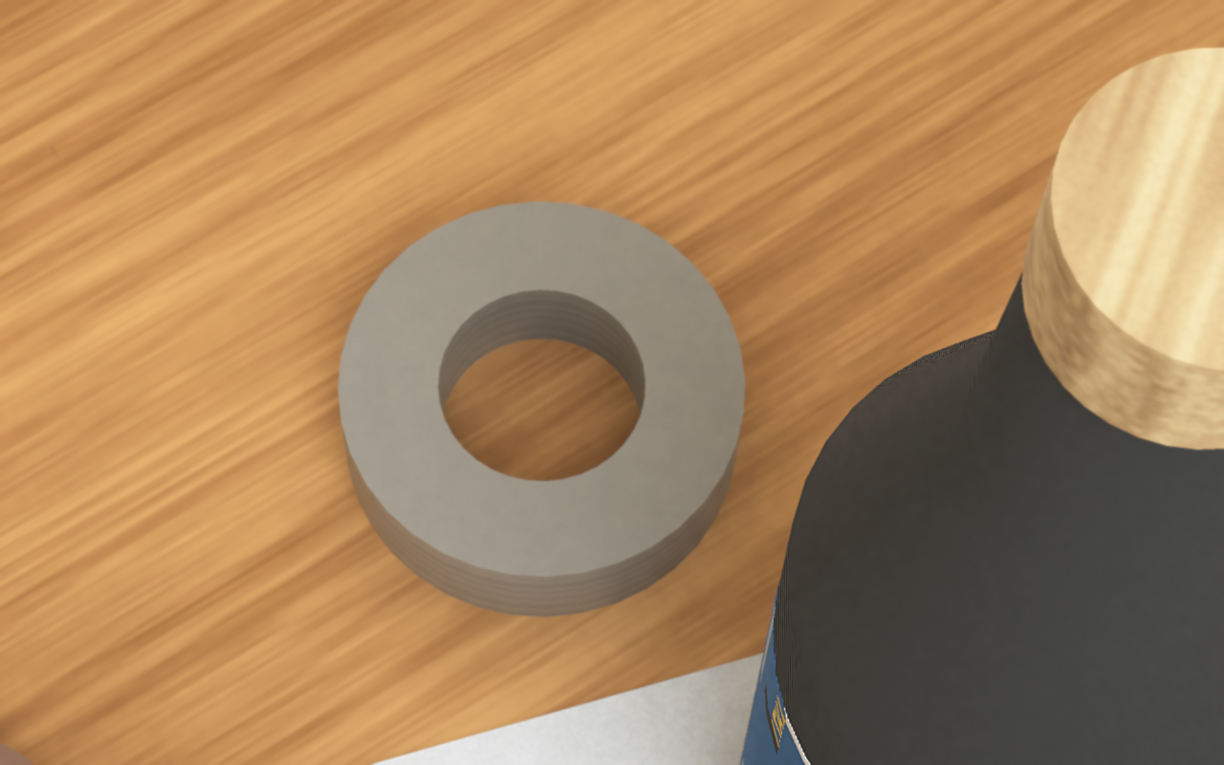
From where the picture was taken, the spot at <469, 541> is about 47 centimeters away.
The distance from the spot at <958, 405> to the spot at <949, 332> is 20 centimeters.
The estimated distance from the spot at <900, 642> to the spot at <755, 696> is 8 centimeters.
The segment joining the spot at <469, 541> and the spot at <606, 474> has a length of 2 centimeters.
